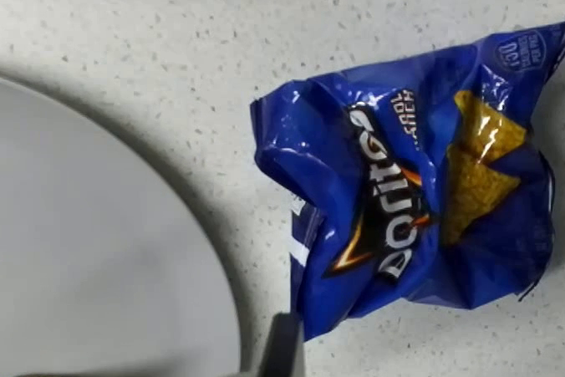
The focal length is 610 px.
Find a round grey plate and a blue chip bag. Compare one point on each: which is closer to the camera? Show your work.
Round grey plate: at (15, 260), depth: about 29.9 cm
Blue chip bag: at (394, 140), depth: about 24.9 cm
Depths: 24.9 < 29.9
Closer to the camera: blue chip bag
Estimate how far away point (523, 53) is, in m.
0.234
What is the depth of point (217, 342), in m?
0.316
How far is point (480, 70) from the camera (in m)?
0.233
